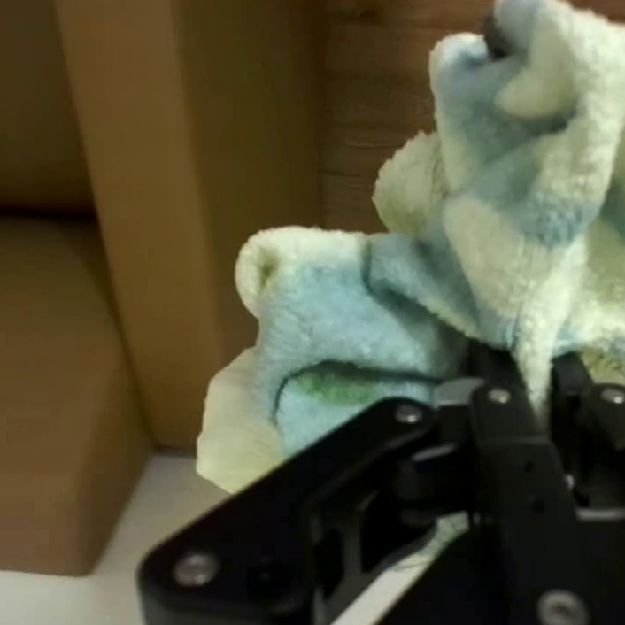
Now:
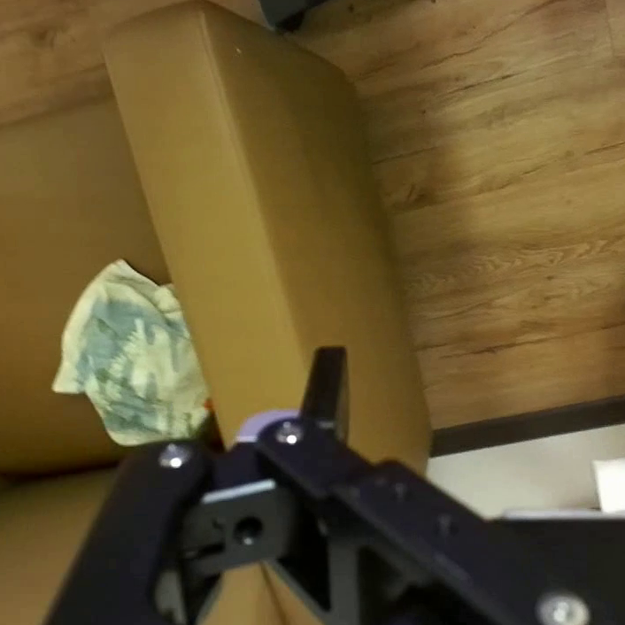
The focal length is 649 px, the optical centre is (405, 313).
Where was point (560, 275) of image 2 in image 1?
hidden
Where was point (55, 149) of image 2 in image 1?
out of view
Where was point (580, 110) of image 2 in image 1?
out of view
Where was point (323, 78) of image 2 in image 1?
out of view
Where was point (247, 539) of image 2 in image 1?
on the gripper
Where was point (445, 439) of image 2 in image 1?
hidden
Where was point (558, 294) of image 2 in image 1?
hidden
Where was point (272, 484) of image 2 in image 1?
on the gripper
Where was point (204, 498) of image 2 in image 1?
on the gripper
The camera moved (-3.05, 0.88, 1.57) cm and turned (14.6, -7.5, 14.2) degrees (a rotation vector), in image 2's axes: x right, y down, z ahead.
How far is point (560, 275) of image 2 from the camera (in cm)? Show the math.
Same point in image 1: hidden, so can't triangulate
Depth by eye ≈ 128.1 cm
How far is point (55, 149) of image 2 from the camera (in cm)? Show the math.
Same point in image 1: out of view, so can't triangulate
Depth by eye ≈ 84.1 cm
